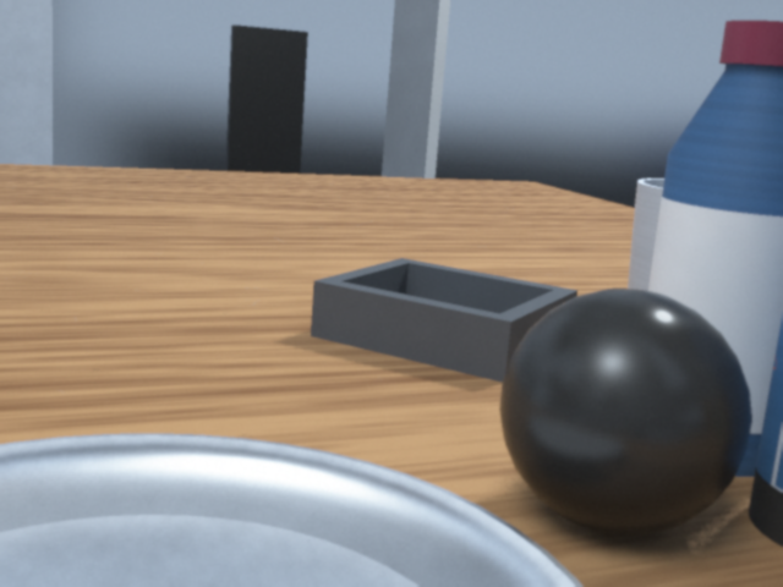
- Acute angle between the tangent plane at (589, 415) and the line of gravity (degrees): 13
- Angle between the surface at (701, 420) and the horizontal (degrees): 77
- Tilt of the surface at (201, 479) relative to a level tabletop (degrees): 31
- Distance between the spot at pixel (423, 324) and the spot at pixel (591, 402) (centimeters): 17
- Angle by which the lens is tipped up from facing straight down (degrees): 77
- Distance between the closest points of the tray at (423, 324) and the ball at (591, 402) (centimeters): 9
